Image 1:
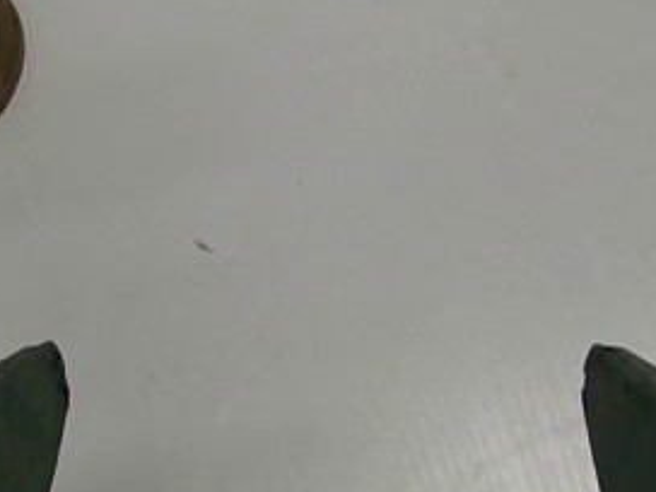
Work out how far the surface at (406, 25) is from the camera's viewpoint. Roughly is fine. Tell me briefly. 0.37 m.
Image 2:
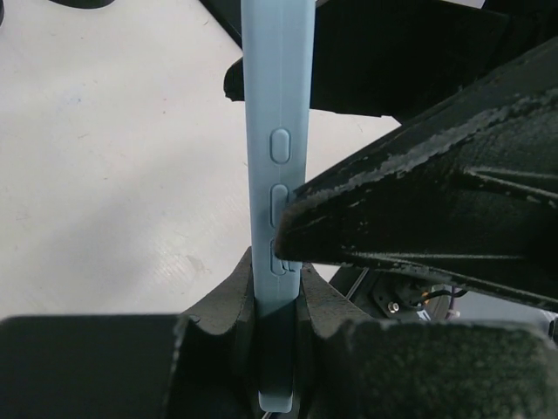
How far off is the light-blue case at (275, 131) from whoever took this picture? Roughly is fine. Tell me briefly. Depth: 0.06 m.
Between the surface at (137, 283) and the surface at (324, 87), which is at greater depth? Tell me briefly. Looks like the surface at (137, 283).
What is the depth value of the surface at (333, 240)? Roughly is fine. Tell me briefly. About 0.07 m.
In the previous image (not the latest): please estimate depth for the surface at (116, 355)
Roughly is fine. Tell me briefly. It's about 0.34 m away.
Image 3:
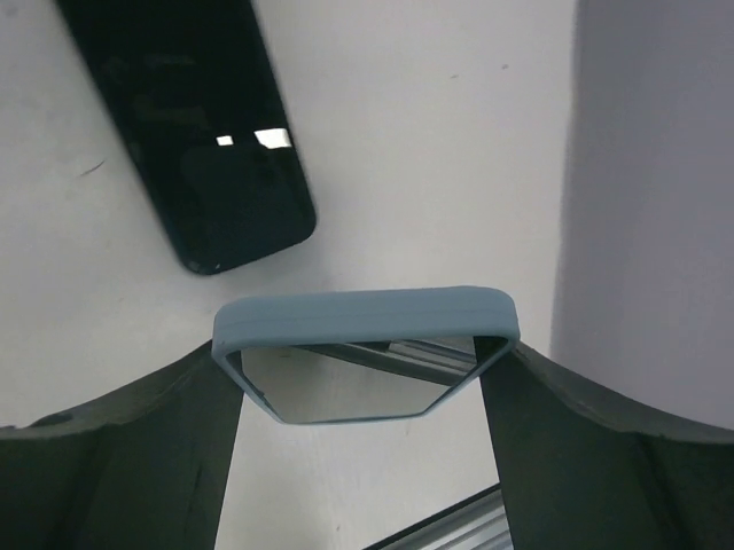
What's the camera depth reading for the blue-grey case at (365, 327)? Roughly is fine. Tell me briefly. 0.10 m.
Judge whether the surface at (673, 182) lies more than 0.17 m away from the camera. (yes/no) yes
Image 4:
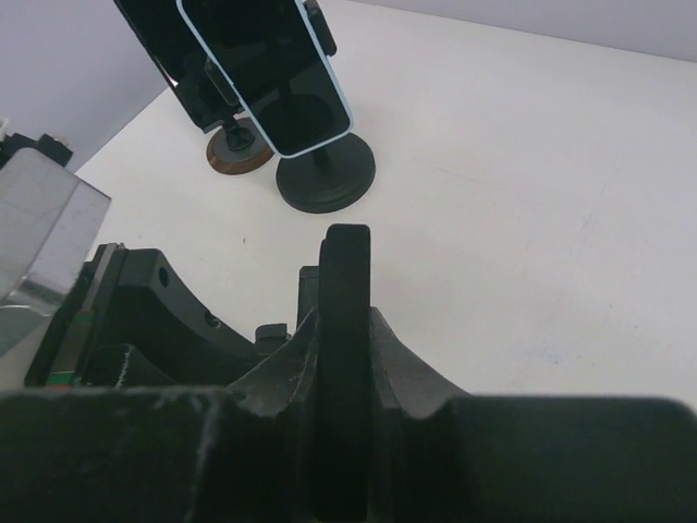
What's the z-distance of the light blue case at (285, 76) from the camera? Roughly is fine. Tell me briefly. About 0.32 m from the camera.
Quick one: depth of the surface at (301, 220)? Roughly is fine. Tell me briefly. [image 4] Maybe 0.46 m.
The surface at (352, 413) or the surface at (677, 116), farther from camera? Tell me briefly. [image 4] The surface at (677, 116), I'd say.
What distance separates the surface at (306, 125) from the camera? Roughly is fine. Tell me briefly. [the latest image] That's 0.36 m.
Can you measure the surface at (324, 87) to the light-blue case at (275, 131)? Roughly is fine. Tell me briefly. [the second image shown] They're about 0.10 m apart.
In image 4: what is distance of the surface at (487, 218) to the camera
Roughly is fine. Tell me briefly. That's 0.42 m.
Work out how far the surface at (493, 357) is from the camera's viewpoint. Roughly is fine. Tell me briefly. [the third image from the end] The camera is 0.03 m from the surface at (493, 357).
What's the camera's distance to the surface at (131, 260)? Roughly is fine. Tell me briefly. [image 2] About 0.29 m from the camera.
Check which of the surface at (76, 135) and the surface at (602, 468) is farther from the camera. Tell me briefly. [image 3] Probably the surface at (76, 135).
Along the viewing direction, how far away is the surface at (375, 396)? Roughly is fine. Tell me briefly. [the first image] I'd estimate 0.33 m.
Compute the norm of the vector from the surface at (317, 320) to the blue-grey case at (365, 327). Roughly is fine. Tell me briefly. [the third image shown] 0.01 m
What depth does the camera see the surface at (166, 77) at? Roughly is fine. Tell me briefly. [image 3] Estimated at 0.19 m.
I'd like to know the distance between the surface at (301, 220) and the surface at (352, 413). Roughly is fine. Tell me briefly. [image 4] approx 0.37 m
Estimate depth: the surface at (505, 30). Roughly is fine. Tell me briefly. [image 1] It's about 0.37 m away.
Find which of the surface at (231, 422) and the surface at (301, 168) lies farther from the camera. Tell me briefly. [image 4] The surface at (301, 168) is farther.
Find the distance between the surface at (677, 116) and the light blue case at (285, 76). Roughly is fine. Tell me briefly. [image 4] It's about 0.41 m.
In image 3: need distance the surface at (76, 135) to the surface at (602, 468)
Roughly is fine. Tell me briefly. About 0.23 m apart.
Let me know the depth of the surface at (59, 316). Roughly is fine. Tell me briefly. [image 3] That's 0.22 m.
